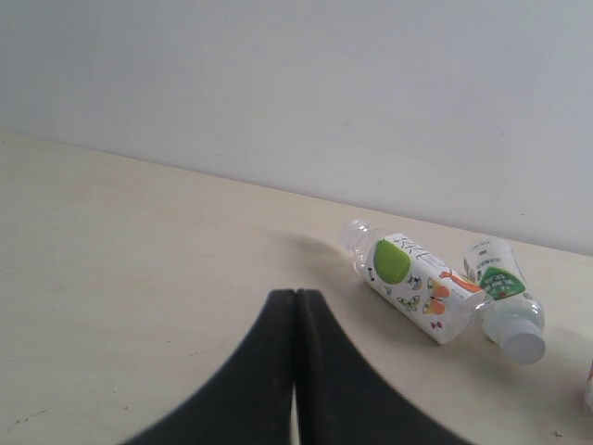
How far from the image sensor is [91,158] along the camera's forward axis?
26.28 inches

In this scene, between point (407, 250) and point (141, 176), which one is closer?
point (407, 250)

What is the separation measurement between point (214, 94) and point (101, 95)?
0.161 metres

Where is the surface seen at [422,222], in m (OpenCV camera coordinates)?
(0.209, 0.033, 0.752)

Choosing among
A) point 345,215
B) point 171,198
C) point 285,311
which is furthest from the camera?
point 345,215

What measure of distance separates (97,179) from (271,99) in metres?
0.265

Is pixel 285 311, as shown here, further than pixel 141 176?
No

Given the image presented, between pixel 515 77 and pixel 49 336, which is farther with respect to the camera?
pixel 515 77

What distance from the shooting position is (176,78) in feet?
2.128

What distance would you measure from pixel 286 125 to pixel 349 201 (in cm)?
16.8

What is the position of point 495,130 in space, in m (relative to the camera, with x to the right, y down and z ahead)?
(0.306, -0.109, 0.701)

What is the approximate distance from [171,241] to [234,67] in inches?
10.58

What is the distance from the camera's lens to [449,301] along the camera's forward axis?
43.4 centimetres

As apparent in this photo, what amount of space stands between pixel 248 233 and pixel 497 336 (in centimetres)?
30.4

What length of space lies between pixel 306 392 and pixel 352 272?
479 millimetres

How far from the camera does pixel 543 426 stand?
40.4 centimetres

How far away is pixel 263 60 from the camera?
64.0 centimetres

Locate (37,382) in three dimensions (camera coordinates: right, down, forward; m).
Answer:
(-0.184, 0.129, 0.329)

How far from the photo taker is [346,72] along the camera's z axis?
2.137ft

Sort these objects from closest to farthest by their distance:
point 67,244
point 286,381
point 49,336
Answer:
point 286,381, point 49,336, point 67,244

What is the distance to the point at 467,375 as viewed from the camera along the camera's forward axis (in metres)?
0.440

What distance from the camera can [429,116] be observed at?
2.253 ft

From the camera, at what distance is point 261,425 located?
61 mm
